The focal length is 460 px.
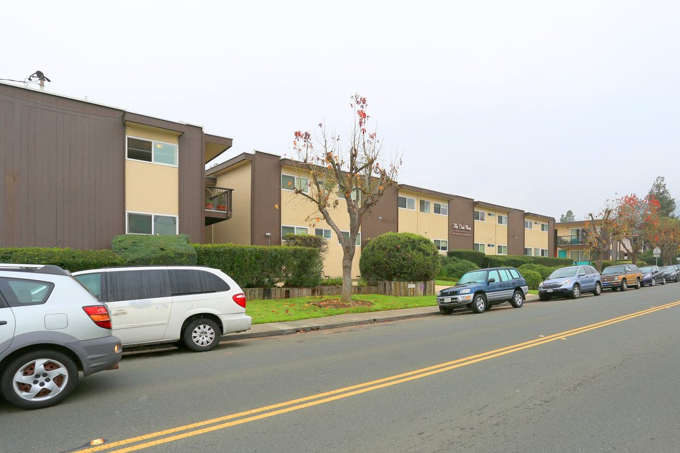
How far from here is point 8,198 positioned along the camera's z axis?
15.7 metres

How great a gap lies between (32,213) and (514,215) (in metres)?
39.5

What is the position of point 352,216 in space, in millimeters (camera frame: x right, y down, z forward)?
(434, -342, 16046)

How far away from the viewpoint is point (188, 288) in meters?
9.11

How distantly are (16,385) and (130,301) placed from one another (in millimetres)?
3336

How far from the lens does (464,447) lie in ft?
13.2

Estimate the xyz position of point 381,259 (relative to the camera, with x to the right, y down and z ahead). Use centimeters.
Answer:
(177, 141, 1981)

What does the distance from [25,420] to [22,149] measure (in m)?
14.5

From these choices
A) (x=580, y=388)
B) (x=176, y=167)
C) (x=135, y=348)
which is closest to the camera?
(x=580, y=388)

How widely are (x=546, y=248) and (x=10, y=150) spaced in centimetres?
4820

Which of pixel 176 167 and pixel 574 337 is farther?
pixel 176 167

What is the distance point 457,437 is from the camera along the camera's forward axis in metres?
4.27

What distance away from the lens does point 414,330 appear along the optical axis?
454 inches

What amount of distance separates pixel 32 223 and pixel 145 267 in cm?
1002

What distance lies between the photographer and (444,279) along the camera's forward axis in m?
29.5

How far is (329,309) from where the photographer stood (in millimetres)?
15071

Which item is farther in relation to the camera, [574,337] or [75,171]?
[75,171]

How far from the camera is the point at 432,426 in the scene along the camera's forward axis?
178 inches

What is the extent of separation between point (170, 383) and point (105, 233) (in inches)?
516

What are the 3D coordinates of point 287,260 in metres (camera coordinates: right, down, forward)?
(-1.99, 1.29, 17.50)

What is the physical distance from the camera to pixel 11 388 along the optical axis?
505 centimetres

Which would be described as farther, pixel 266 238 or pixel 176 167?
pixel 266 238

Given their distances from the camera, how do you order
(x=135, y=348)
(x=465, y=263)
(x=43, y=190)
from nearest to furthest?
1. (x=135, y=348)
2. (x=43, y=190)
3. (x=465, y=263)
